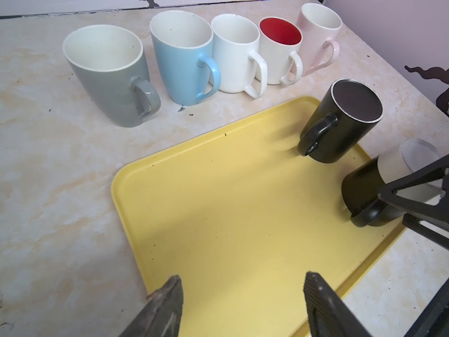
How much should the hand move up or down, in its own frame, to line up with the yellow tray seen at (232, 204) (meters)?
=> Down by 0.073 meters
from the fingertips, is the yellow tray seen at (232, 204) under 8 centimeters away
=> No
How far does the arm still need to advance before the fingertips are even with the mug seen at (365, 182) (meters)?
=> 0.182 meters
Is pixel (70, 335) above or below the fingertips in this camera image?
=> Below
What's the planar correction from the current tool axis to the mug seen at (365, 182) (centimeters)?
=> Right by 17.1 centimeters, down by 4.9 centimeters
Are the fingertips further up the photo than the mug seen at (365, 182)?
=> No
